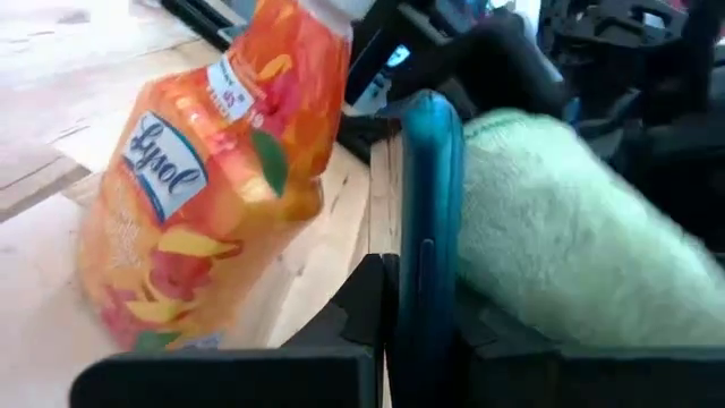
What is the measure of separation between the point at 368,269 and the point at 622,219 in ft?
0.183

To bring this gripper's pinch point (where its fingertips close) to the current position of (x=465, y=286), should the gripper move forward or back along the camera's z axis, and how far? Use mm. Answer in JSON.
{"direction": "back", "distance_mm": 28}

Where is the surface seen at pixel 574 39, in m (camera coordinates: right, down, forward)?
(0.115, -0.093, 0.199)

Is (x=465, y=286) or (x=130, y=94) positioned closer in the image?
(x=465, y=286)

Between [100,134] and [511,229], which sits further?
[100,134]

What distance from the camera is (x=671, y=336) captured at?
0.068m

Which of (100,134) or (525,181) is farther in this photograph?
(100,134)

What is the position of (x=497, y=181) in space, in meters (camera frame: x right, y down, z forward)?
(0.029, -0.006, 0.080)

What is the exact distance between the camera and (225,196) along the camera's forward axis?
0.540 ft

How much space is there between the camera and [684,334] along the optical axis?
68mm

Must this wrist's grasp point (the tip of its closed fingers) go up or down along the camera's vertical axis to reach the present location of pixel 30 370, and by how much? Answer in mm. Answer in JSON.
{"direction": "down", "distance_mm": 60}

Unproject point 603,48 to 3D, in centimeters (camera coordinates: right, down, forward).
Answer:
(12.5, -8.4, 19.1)

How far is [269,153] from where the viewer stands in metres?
0.164

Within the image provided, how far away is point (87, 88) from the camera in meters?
0.321

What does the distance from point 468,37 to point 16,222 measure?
267mm

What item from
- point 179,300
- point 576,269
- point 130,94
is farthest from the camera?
point 130,94

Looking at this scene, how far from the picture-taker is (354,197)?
1.657 feet

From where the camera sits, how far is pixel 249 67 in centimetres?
15.9

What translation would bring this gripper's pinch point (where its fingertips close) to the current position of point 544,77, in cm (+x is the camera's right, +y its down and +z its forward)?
(5.4, -6.6, 2.0)

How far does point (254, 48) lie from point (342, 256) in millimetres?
275

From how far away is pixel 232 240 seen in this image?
0.173m

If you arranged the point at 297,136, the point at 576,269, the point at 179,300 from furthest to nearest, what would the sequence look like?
the point at 179,300
the point at 297,136
the point at 576,269

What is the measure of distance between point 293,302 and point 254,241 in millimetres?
151

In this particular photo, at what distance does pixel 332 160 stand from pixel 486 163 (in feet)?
1.531

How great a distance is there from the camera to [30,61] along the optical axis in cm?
30.0

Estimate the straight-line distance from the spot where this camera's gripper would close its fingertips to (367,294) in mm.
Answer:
34

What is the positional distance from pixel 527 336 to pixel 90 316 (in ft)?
0.788
